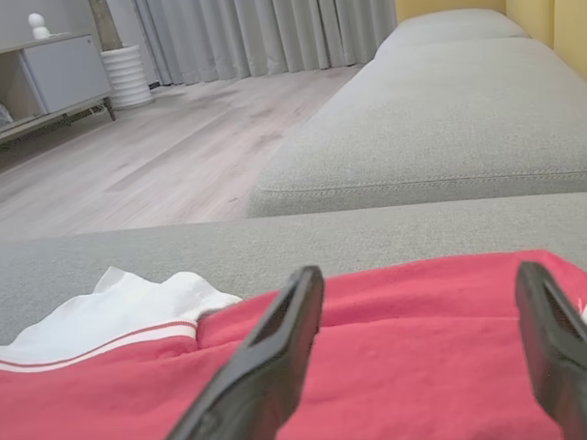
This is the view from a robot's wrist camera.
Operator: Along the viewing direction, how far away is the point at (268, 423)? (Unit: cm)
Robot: 8
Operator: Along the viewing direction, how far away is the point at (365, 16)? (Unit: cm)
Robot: 343
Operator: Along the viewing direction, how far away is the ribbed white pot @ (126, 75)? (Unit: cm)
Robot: 334
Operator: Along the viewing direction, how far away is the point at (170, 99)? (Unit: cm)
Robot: 351
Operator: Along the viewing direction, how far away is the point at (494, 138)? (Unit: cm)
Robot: 57
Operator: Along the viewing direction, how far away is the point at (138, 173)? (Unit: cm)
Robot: 204
